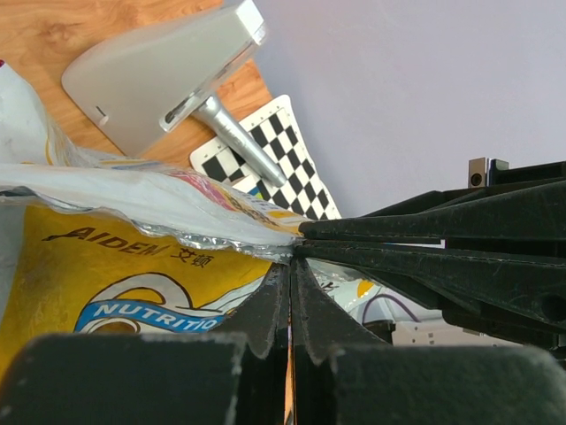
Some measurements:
I need the actual distance from the point at x=296, y=99 to the point at x=107, y=207, not the on-screen one. (Unit: centimetres) No need to be exact. Digits only.
73

I want to know how far the point at x=509, y=246 is from the camera. (Unit: centimetres) No need to be exact. Digits only.
12

How much more depth does the point at x=403, y=337 have than the point at x=107, y=207? (Unit: centimetres) No need to be exact. Digits only.
47

Does the point at x=296, y=99 lie beyond 180 centimeters of the camera?
No.

Find the depth of the point at x=353, y=251. (Unit: centimetres) No need to be exact. Digits only.
13

Please compare the point at x=118, y=75 and the point at x=561, y=201 and say which is nearer to the camera.
point at x=561, y=201

